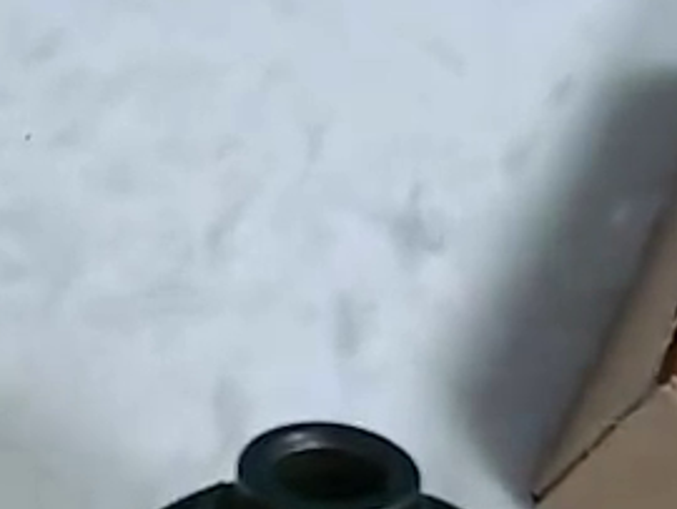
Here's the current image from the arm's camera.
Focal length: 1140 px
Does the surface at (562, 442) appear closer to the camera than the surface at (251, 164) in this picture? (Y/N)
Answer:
Y
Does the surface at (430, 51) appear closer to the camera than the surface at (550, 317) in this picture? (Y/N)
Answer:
N
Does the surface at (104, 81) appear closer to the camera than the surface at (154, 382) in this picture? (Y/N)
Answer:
N
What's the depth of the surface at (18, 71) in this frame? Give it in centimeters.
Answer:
25.7 centimetres
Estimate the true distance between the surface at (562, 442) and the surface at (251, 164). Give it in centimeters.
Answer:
9.1 centimetres
